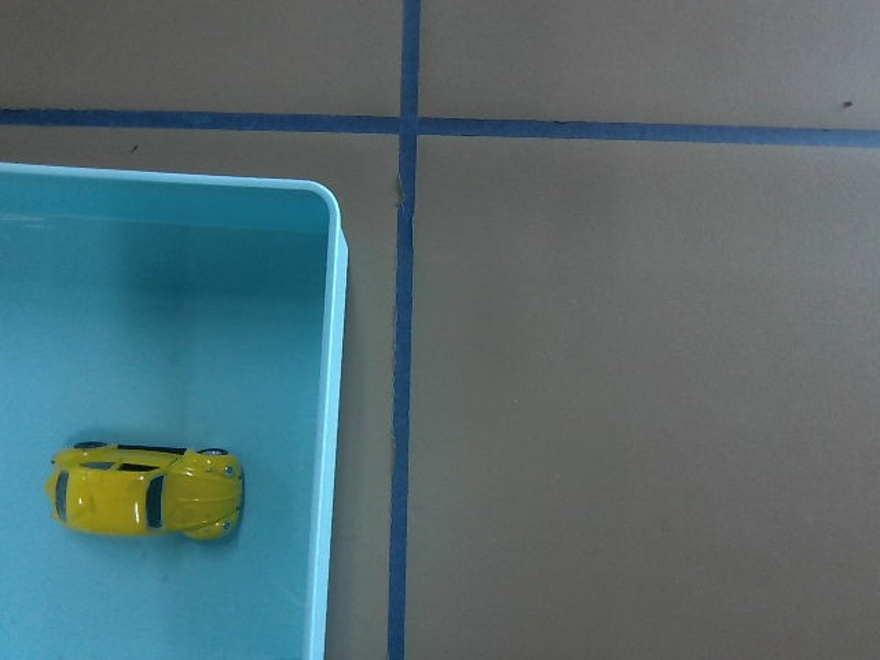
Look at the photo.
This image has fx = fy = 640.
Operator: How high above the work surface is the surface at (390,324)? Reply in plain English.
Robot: The surface at (390,324) is 0mm above the work surface.
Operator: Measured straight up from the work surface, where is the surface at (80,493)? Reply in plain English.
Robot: Relative to the work surface, the height of the surface at (80,493) is 41mm.
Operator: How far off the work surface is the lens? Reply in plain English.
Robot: The camera is 379mm above the work surface.
